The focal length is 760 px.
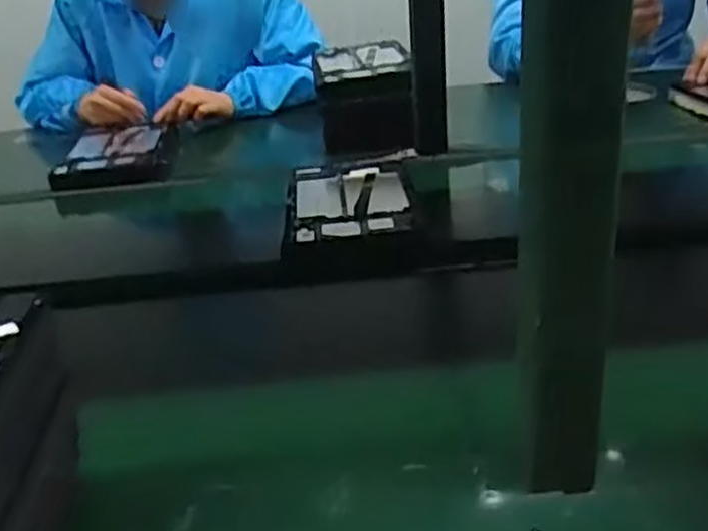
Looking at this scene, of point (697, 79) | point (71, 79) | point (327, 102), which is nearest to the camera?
point (327, 102)

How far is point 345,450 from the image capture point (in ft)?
1.721

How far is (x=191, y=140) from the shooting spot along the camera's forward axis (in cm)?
134.2

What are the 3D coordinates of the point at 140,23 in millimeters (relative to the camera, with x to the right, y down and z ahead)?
(-392, -443, 1404)

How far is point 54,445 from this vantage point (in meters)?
0.438

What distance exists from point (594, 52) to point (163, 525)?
363 mm

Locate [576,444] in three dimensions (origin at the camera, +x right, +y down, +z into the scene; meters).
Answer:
(0.130, 0.104, 0.442)

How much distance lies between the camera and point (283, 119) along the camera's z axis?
1377mm

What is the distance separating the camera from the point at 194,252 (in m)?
1.407

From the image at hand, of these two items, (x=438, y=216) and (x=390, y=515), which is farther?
(x=438, y=216)

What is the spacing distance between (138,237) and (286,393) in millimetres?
835

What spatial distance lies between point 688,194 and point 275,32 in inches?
31.11

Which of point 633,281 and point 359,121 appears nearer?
point 359,121

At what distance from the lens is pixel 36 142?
54.76 inches

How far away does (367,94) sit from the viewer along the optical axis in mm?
1103

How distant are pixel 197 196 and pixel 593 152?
109.0 cm

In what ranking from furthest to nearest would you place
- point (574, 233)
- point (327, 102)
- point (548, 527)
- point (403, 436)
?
point (327, 102) → point (403, 436) → point (548, 527) → point (574, 233)

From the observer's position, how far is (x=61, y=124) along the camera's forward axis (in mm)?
1354

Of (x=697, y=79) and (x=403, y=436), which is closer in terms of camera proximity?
(x=403, y=436)

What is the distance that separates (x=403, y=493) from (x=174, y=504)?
0.475ft

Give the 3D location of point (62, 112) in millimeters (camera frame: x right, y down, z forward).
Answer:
(-511, -269, 1349)

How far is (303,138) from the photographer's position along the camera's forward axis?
138.8 centimetres

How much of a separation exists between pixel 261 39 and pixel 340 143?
0.404 meters
